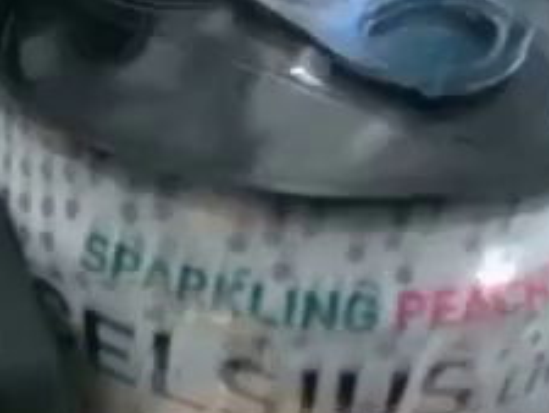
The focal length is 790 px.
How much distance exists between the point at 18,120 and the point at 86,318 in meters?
0.015

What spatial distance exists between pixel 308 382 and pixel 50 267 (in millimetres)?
20

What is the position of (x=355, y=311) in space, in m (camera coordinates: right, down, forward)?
(0.005, 0.007, 0.054)

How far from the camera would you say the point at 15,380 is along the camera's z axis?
0.201ft

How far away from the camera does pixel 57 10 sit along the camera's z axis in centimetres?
6.6

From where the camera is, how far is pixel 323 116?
0.063m

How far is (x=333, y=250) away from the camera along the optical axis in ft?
0.172

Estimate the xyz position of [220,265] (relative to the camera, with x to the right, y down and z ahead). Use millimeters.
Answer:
(-4, 4, 53)

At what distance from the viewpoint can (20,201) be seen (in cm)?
5.7

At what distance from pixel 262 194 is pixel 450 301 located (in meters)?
0.015

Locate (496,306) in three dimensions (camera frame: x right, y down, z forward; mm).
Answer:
(15, 7, 57)

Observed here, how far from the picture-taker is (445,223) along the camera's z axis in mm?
52

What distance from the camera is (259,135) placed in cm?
6.0

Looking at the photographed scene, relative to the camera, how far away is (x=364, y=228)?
5.2 centimetres

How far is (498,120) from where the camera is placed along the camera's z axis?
6.4cm
